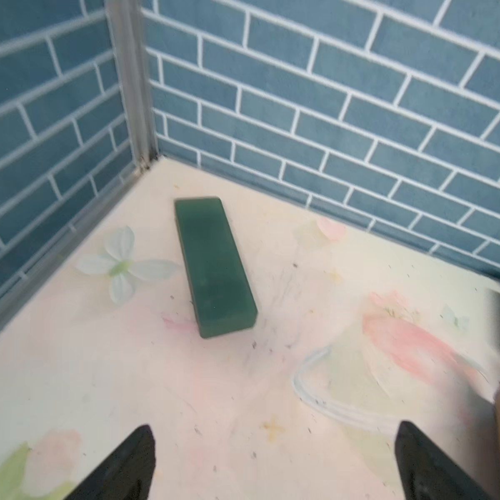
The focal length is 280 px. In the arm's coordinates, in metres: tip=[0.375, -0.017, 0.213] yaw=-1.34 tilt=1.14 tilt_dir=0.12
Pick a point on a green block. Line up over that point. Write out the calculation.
Green block: at (215, 268)
Where the gripper would land: (214, 480)
Error right in the image ≈ -0.025 m
Error up in the image ≈ 0.202 m
Image right, in the arm's axes = (cos(yaw), sin(yaw)) = (cos(-1.34), sin(-1.34)) = (0.229, -0.973)
Image up, in the arm's axes = (-sin(yaw), cos(yaw)) = (0.973, 0.229)
Move = error right × image right + error up × image up = -0.025 × (0.229, -0.973) + 0.202 × (0.973, 0.229) = (0.191, 0.071) m
Target = tip + move = (0.375, -0.017) + (0.191, 0.071) = (0.566, 0.054) m
Length of the move = √(0.191² + 0.071²) = 0.204 m
Already lined up (within 0.02 m)? 0.204 ≥ 0.02, so no
